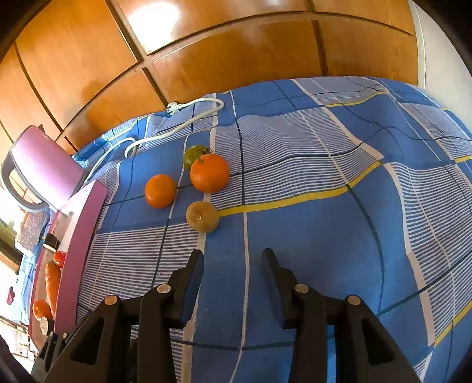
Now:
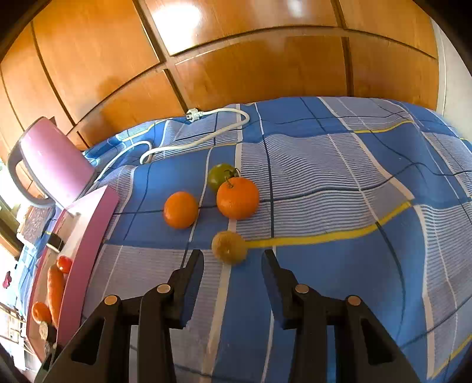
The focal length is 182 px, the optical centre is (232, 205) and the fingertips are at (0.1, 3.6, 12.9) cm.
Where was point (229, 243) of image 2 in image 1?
[201, 210]
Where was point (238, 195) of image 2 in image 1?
[209, 169]
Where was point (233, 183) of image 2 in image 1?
[203, 159]
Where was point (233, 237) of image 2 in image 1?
[204, 205]
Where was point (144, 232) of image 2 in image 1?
[129, 217]
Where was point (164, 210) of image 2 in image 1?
[145, 192]
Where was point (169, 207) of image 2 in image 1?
[149, 188]
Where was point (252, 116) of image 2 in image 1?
[227, 102]
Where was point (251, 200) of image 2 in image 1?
[222, 173]
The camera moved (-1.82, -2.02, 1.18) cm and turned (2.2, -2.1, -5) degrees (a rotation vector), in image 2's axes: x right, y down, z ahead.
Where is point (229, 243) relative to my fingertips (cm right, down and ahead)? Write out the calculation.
In image 1: (201, 210)
Lens distortion: small
With the camera's turn undone = (201, 210) rotated by (-2.2, 2.1, 5) degrees = (207, 215)
Shift in y = 215 - 243 = -28 px
Pixels from centre = 215 - 205 = 10 px
Depth = (focal length * move down - pixels from centre * move ahead) / shift = (182 * (-2.02) - 10 * 1.18) / (-28) = (-367.64 - 11.8) / (-28) = -379.44 / (-28) = 13.6 cm
Right of the camera = (x - centre x) * depth / focal length = (229 - 232) * 13.6 / 182 = -0.2 cm
Down from the camera = (y - centre y) * depth / focal length = (243 - 205) * 13.6 / 182 = 2.8 cm
From the fingertips = (right, down, depth) - fingertips = (-0.2, 2.8, 13.6) - (0.1, 3.6, 12.9) = (-0.3, -0.8, 0.7) cm
Between the fingers? maybe
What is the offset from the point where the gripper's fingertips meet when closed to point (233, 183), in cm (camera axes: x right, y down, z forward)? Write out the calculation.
In image 1: (203, 159)
Lens distortion: too large to triangulate
Depth by eye: about 15.7 cm
Right of the camera = (x - centre x) * depth / focal length = (233 - 232) * 15.7 / 182 = 0.1 cm
Down from the camera = (y - centre y) * depth / focal length = (183 - 205) * 15.7 / 182 = -1.9 cm
From the fingertips = (right, down, depth) - fingertips = (0.1, -1.9, 15.7) - (0.1, 3.6, 12.9) = (0.0, -5.5, 2.8) cm
Between the fingers? no
